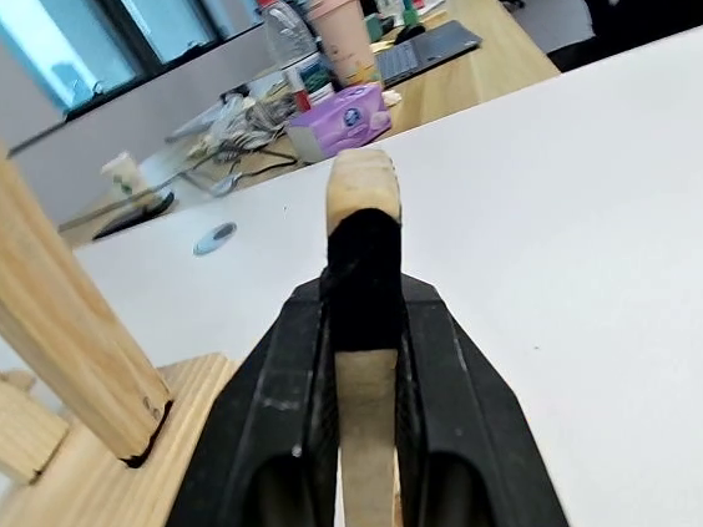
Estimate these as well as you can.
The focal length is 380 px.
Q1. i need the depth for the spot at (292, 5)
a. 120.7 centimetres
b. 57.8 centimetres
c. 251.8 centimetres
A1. b

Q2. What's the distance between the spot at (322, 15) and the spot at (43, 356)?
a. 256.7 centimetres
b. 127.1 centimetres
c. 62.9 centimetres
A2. c

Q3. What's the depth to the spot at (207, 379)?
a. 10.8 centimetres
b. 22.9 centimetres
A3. b

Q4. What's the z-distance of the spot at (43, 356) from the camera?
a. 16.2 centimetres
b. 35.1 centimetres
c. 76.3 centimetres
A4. a

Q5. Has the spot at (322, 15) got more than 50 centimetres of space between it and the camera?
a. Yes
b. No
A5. a

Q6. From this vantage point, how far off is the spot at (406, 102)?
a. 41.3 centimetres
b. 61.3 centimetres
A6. b

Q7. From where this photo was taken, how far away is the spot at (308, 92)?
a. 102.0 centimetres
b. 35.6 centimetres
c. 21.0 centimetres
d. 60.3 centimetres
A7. d

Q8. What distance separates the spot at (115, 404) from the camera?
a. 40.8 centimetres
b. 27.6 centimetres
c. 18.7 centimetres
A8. c

